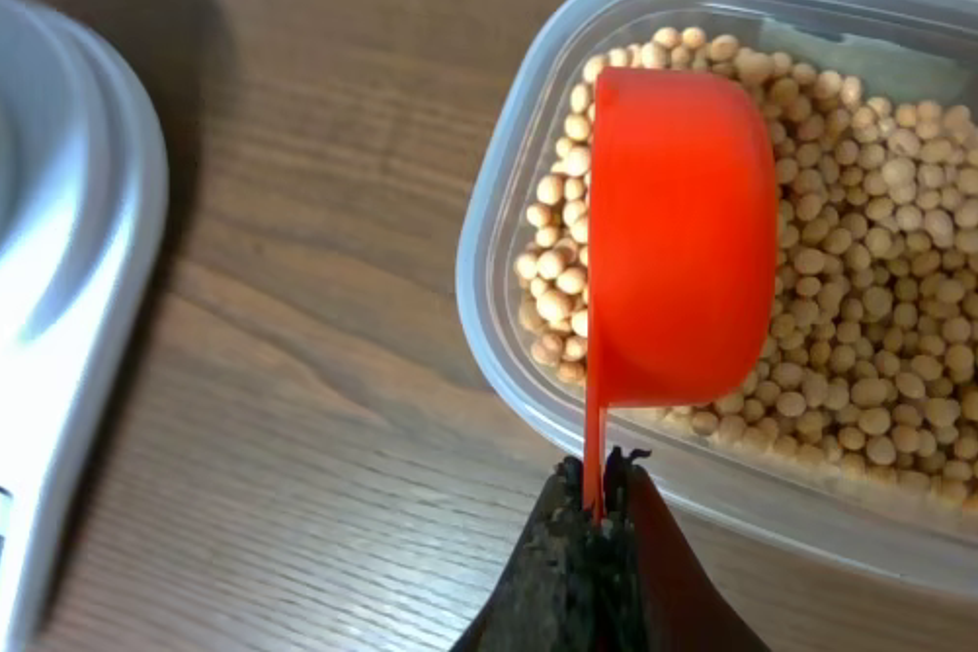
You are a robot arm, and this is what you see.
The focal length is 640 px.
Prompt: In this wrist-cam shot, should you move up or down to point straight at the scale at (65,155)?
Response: Up.

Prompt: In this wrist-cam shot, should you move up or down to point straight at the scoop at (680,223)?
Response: Up.

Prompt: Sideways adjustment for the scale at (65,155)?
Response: 168 mm left.

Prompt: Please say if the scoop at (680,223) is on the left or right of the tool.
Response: Right.

